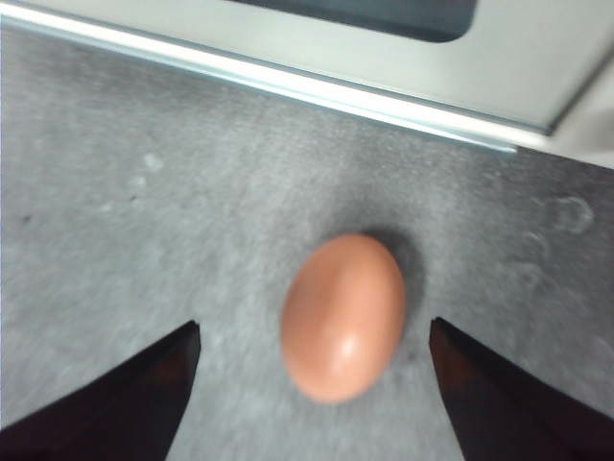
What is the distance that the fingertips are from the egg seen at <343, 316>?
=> About 2.4 cm
